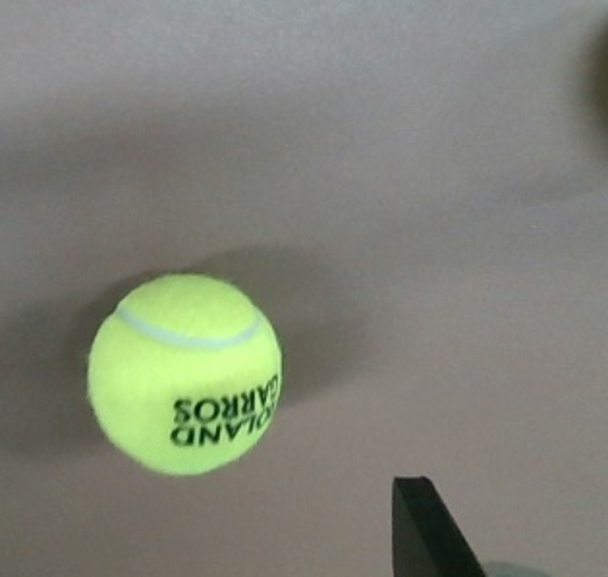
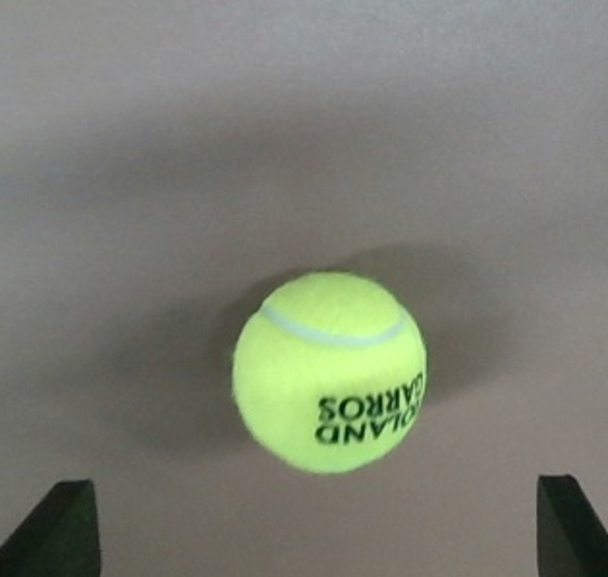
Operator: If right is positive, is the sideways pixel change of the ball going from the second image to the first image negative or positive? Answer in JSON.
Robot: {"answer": "negative"}
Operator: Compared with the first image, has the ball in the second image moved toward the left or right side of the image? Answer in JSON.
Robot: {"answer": "right"}
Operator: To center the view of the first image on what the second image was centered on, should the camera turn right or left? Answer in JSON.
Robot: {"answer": "left"}
